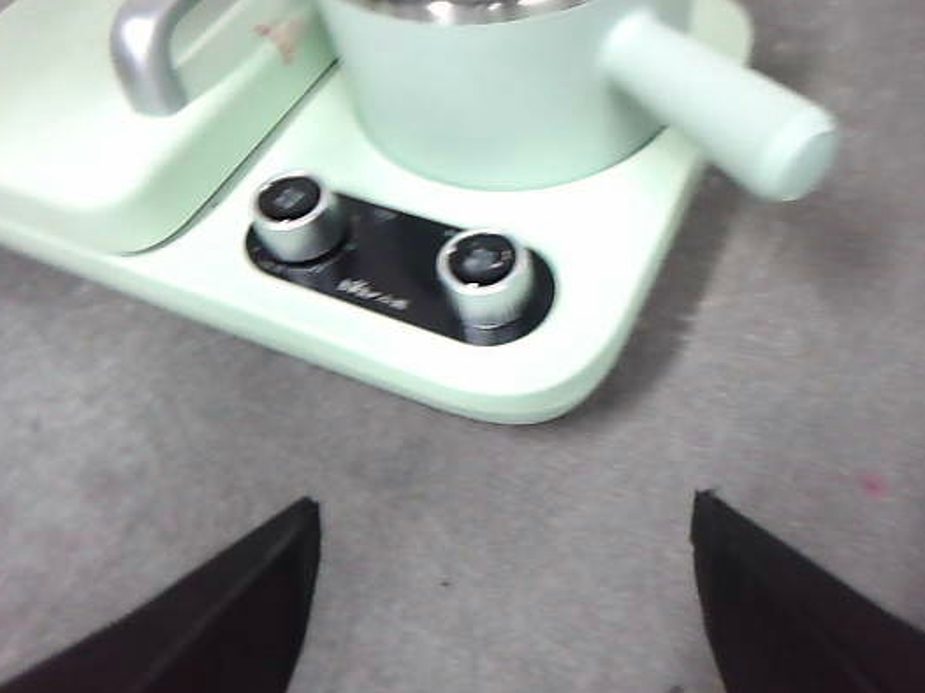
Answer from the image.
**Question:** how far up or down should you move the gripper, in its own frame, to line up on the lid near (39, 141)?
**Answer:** Up 2.6 cm

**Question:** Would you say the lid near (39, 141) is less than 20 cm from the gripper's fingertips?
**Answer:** No

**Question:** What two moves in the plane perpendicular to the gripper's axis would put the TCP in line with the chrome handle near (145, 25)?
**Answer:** Left 14.0 cm, up 7.1 cm

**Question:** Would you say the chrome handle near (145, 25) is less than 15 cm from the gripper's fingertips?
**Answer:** No

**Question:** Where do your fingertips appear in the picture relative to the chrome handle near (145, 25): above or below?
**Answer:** Below

